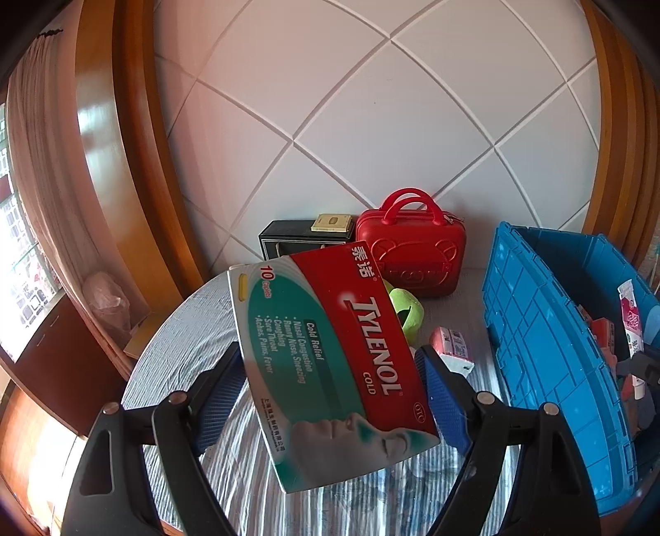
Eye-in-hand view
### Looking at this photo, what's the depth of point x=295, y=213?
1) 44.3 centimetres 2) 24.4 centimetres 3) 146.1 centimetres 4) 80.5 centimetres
4

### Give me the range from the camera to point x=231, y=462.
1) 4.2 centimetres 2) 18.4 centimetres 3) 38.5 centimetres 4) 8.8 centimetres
3

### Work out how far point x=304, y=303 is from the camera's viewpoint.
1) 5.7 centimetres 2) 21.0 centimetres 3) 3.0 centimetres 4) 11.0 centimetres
4

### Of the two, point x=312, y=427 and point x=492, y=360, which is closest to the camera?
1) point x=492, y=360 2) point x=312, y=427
2

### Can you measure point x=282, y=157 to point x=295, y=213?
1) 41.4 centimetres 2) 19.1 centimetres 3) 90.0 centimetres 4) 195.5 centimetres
2

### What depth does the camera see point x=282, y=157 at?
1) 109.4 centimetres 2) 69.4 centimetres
2

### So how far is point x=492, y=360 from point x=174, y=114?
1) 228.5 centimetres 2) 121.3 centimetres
2

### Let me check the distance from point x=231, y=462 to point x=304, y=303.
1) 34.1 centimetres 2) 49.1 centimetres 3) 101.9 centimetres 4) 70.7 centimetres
2

